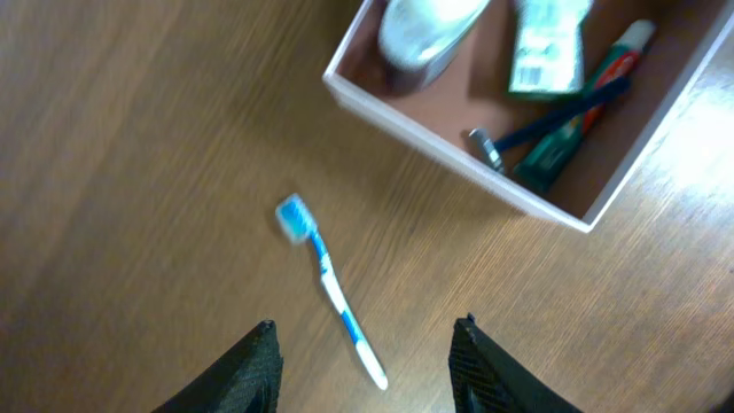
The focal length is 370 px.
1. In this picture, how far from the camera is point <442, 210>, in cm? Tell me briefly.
Its depth is about 32.3 cm.
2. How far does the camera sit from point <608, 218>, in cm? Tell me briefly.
Point <608, 218> sits about 31.6 cm away.
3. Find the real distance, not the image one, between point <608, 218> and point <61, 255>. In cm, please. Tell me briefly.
roughly 49.7 cm
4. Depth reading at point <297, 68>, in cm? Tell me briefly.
31.9 cm, roughly.
